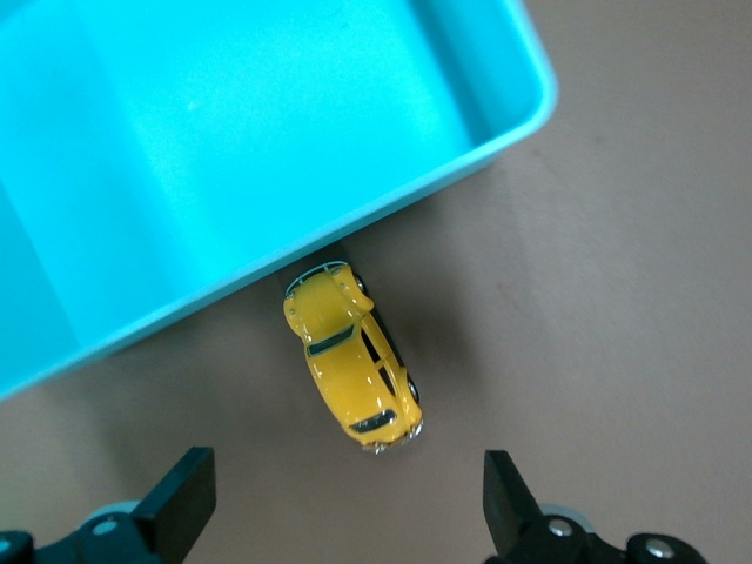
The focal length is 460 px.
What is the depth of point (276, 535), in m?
0.30
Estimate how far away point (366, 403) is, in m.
0.24
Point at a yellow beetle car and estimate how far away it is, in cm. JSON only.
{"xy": [358, 373], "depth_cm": 23.7}
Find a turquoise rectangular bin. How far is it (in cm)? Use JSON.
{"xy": [192, 143], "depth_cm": 27.6}
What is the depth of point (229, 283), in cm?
17.6
